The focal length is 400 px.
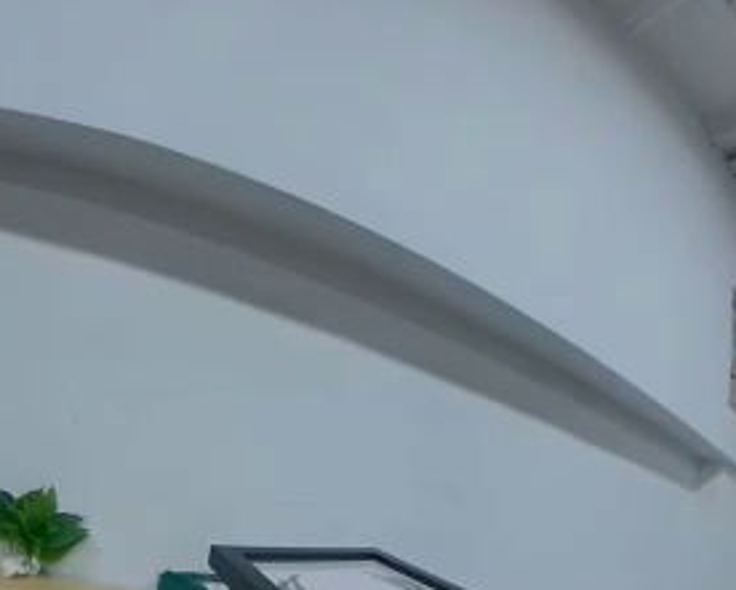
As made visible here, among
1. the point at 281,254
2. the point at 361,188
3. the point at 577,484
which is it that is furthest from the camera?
the point at 577,484

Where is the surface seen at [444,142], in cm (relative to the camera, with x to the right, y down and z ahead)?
(16.3, -33.8, 92.1)

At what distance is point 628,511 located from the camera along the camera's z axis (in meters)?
1.14

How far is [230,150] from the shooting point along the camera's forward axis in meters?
0.70

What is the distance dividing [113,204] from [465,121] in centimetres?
77.3

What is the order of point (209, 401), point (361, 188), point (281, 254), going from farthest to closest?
point (281, 254), point (361, 188), point (209, 401)

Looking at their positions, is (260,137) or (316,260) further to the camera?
(316,260)

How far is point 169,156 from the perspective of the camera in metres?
0.68

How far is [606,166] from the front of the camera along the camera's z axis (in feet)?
4.07

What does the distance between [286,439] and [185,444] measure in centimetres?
19.8

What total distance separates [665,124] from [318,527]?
2.09 meters

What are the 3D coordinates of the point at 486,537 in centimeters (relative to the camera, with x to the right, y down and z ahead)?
(31.8, 60.3, 87.7)

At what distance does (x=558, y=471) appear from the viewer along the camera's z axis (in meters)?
1.03

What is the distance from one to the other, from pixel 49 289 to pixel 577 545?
153.0cm

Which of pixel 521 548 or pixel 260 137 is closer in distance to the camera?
pixel 260 137

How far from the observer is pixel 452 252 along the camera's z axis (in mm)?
838

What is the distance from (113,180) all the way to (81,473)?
0.57 metres

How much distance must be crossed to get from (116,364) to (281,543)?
47.5cm

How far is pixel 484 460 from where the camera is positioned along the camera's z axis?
3.052 ft

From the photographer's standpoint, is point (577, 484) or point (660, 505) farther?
point (660, 505)

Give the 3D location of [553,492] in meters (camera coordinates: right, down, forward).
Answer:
(0.552, 0.538, 1.007)

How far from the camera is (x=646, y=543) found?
3.824ft

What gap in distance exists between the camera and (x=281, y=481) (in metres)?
0.72
